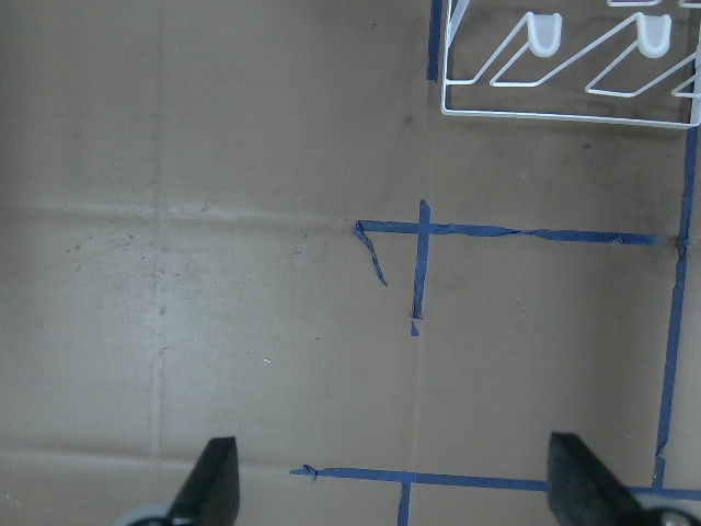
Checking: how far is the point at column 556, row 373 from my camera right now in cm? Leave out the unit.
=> 48.1
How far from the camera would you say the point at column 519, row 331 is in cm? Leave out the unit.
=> 47.9
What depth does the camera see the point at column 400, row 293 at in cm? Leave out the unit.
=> 48.1
